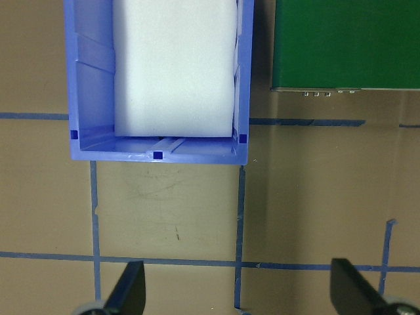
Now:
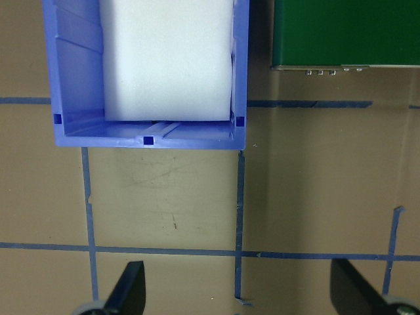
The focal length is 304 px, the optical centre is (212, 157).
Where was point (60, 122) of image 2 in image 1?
[76, 137]
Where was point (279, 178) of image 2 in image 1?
[277, 191]
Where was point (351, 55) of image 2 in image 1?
[344, 79]
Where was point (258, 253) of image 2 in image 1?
[258, 264]
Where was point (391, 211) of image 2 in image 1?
[384, 224]
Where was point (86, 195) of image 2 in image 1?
[92, 207]
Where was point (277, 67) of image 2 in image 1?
[277, 89]
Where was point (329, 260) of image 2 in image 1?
[325, 271]
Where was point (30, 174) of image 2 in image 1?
[40, 186]
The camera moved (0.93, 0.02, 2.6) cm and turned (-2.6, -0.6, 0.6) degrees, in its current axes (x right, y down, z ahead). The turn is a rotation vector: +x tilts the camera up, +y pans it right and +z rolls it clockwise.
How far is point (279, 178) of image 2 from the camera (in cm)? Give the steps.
Match in image 1: (277, 191)
Lens distortion: small
Without the rotation = (277, 191) rotated by (2.6, 0.6, -0.6) degrees = (280, 176)
Parallax in y = 176 - 178 = -2 px, too small to triangulate
Depth by eye: about 45.5 cm
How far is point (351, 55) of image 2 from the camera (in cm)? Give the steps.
Match in image 1: (344, 79)
Lens distortion: small
Without the rotation = (344, 79) rotated by (2.6, 0.6, -0.6) degrees = (349, 62)
Parallax in y = 62 - 55 = 7 px, too small to triangulate
Depth by eye: about 35.0 cm
